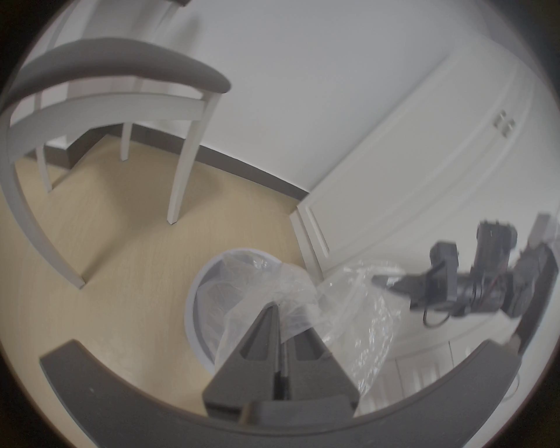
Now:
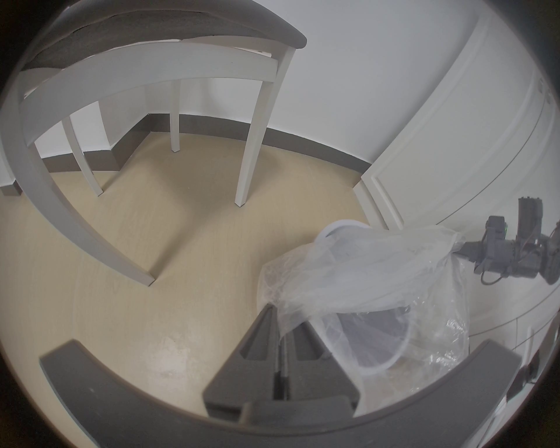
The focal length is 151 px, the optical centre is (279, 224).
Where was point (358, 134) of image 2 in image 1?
[301, 167]
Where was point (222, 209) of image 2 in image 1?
[154, 225]
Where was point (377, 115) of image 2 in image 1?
[320, 151]
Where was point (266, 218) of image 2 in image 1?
[194, 237]
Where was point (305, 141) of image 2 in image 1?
[250, 167]
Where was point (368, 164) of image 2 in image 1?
[306, 193]
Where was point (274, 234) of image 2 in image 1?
[200, 254]
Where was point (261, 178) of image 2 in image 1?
[198, 198]
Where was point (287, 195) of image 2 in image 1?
[220, 217]
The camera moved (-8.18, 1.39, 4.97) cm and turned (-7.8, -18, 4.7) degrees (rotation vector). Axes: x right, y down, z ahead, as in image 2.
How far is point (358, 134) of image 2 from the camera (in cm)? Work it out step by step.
In image 1: (301, 167)
Lens distortion: too large to triangulate
Depth by eye ≈ 70.0 cm
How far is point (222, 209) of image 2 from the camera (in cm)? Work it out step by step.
In image 1: (154, 225)
Lens distortion: too large to triangulate
Depth by eye ≈ 44.1 cm
